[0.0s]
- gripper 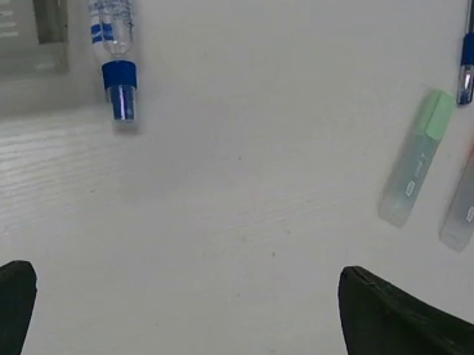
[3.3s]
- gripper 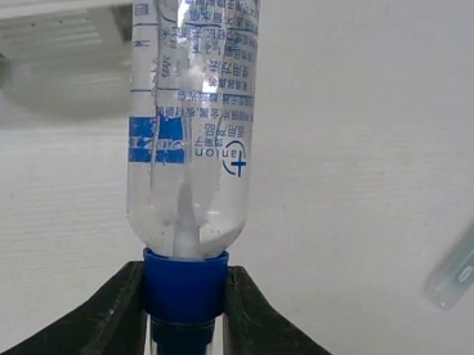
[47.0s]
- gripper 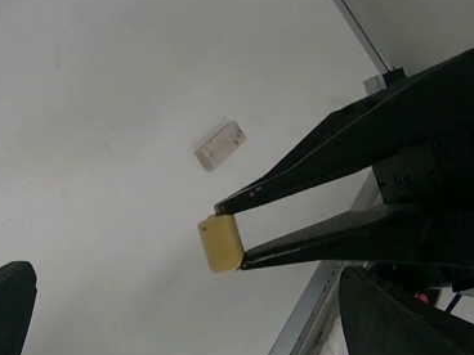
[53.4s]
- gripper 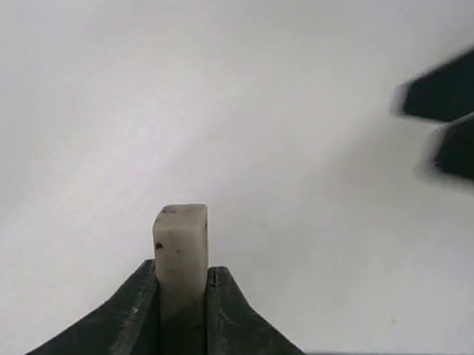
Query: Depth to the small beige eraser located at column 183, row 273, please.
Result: Around 11.7 centimeters
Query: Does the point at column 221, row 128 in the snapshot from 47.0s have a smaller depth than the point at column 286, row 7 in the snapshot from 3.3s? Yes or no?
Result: No
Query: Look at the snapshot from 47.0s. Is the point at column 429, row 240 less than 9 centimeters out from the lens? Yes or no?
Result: No
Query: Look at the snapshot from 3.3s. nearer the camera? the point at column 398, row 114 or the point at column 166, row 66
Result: The point at column 166, row 66
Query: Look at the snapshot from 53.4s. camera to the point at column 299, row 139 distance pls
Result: Around 36.8 centimeters
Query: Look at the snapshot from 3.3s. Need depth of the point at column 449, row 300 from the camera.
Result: Around 36.6 centimeters
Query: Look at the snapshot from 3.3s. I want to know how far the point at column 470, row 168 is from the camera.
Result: Around 37.1 centimeters
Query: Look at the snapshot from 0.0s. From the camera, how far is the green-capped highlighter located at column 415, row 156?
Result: Around 41.5 centimeters
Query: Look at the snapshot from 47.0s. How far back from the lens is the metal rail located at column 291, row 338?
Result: Around 44.7 centimeters
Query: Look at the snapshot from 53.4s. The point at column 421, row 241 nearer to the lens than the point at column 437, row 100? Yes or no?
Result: No
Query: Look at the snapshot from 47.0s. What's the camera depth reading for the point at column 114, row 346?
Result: Around 33.5 centimeters
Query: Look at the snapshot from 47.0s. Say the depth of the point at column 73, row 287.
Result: Around 32.8 centimeters
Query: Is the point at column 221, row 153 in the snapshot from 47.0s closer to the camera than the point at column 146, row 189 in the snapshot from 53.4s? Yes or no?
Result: No
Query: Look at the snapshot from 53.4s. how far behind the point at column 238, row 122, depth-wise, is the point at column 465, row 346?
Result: Around 5.9 centimeters
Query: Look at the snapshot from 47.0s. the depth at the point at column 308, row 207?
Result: Around 51.2 centimeters
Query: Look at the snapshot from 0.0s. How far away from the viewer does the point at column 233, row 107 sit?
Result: Around 38.0 centimeters
